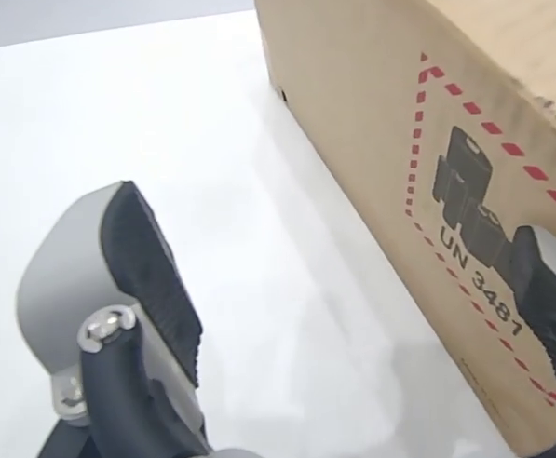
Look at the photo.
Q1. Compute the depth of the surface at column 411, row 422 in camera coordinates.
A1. Approx. 20.5 centimeters.

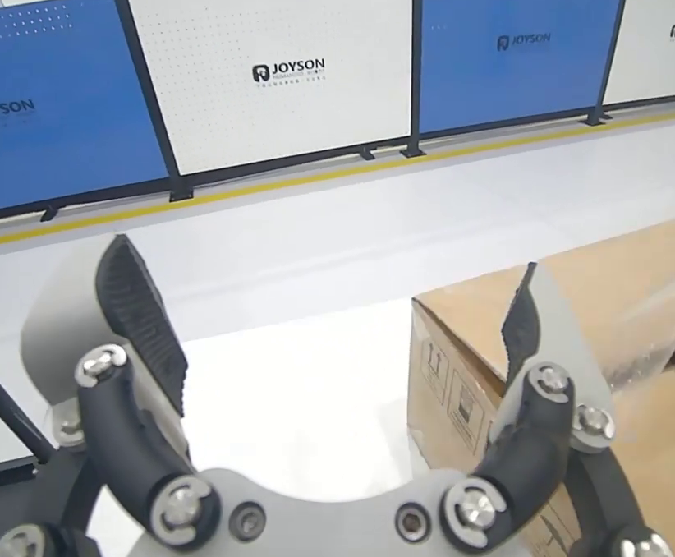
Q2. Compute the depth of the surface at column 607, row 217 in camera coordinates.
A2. Approx. 178.0 centimeters.

